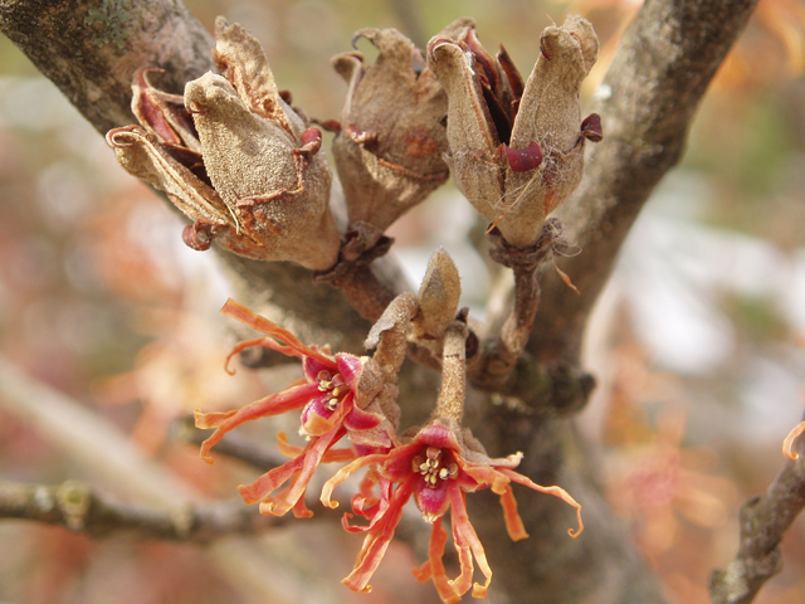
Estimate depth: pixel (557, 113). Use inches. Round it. 2 inches
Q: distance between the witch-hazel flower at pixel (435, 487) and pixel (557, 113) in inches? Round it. 1 inch
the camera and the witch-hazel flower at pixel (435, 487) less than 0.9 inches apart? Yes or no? No
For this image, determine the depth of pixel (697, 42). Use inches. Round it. 2 inches
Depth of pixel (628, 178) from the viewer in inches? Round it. 3 inches
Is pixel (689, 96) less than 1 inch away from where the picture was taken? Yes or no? No
